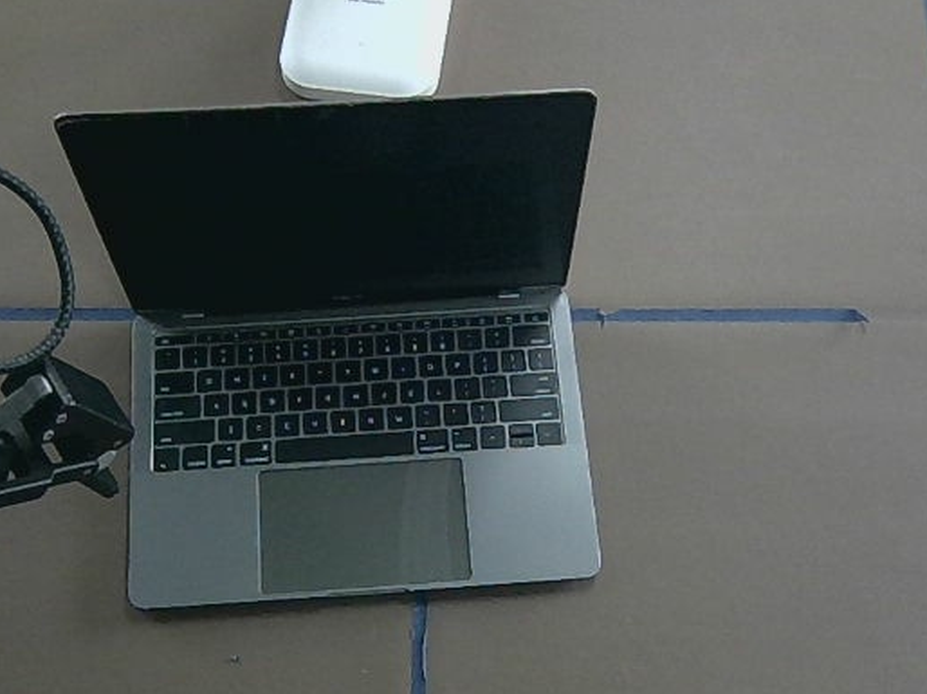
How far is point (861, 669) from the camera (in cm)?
81.1
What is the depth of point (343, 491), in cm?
83.9
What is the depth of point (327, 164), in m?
0.949
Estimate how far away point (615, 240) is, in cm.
92.5
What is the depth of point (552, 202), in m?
0.932
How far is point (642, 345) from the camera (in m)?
0.892
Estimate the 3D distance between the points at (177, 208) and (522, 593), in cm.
38.4
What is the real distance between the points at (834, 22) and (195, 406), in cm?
57.8
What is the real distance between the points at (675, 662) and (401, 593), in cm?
18.2
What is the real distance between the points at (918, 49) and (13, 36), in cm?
70.4
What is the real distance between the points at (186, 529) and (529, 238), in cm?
32.1
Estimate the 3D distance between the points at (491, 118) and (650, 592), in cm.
38.7
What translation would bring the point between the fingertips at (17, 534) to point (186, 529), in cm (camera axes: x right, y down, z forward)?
2.0, 1.1, 26.5
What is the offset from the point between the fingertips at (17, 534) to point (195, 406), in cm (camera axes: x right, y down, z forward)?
2.0, -7.1, 29.6
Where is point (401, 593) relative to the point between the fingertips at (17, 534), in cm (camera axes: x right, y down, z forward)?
16.2, 5.3, 25.8
